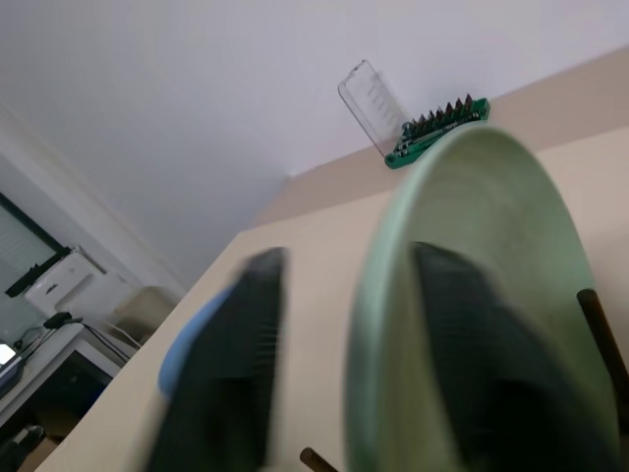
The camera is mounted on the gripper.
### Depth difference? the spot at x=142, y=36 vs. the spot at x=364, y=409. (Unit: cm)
Depth difference is 76.3 cm.

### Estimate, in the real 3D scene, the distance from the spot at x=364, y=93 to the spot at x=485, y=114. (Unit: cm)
Approximately 19.1 cm.

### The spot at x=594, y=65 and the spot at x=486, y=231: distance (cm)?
approx 50.1 cm

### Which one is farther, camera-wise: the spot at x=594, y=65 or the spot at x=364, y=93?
The spot at x=364, y=93, I'd say.

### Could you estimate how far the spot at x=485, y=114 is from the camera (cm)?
Maybe 56.0 cm.

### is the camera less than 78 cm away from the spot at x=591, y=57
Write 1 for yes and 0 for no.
1

